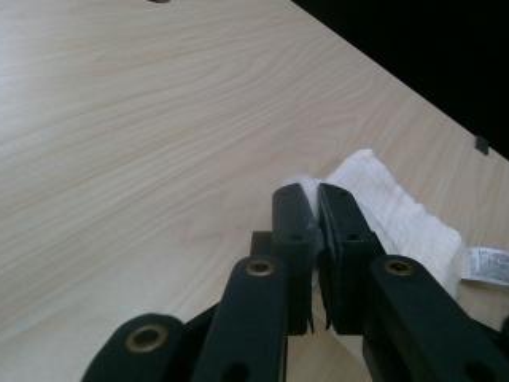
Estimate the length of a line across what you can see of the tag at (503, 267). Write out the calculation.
Physical span ≈ 3.0 cm
Opposite edges: (500, 284), (506, 252)
Span in pixels = √((506 - 500)² + (284 - 252)²) = 33 px
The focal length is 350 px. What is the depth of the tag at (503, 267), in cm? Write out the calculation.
Depth = focal length × physical span / span in pixels = 350 × 3.0 / 33 = 31.8 cm
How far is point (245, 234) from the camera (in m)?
0.236
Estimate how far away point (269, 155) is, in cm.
29.8
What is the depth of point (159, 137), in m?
0.261
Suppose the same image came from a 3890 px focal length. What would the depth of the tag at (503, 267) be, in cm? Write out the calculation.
Depth = focal length × physical span / span in pixels = 3890 × 3.0 / 33 = 353.6 cm
